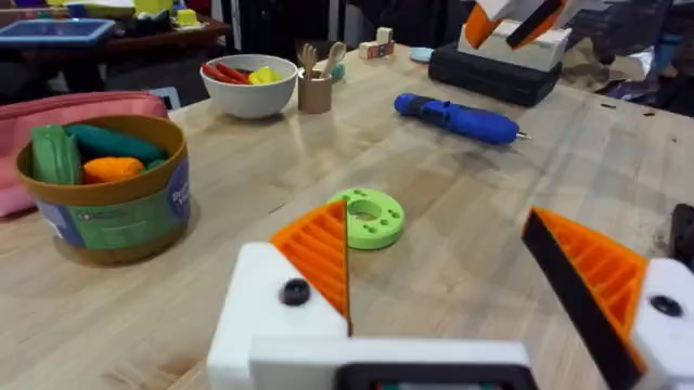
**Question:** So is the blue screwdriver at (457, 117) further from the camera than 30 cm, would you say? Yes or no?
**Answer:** yes

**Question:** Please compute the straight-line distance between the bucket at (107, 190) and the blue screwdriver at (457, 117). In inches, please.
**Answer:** 19.5

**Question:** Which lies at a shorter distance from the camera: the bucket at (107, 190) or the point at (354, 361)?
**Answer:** point at (354, 361)

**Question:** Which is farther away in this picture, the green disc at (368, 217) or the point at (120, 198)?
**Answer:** green disc at (368, 217)

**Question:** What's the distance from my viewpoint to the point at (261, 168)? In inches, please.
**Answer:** 20.9

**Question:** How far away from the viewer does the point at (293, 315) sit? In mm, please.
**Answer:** 124

